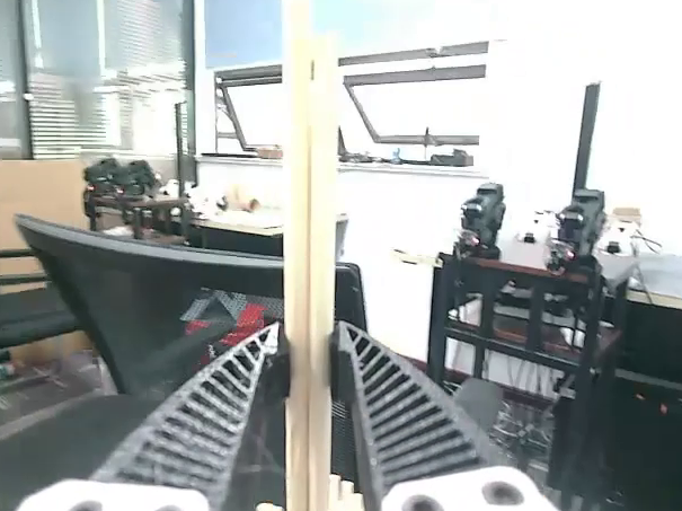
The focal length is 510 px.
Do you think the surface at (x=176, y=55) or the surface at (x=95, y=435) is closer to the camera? surface at (x=95, y=435)
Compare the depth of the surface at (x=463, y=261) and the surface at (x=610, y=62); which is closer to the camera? surface at (x=463, y=261)
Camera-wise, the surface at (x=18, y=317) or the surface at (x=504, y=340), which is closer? surface at (x=504, y=340)
